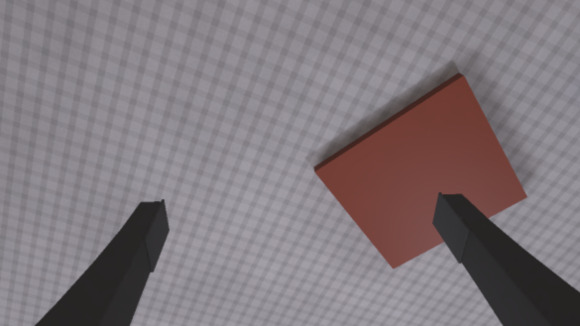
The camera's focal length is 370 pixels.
How far does the tile at pixel (419, 166) lie from the point of view of this shot, in millimeters? Digits only.
Answer:
219
Depth of the spot at (330, 225) from the viewer, in millimeters? Digits only.
Answer:
243
Give the depth of the spot at (89, 39) relative to the camera. [millimeters] Digits only.
Answer:
184
Please tell me the depth of the spot at (466, 185) as seen from the camera. [millimeters] Digits only.
Answer:
226
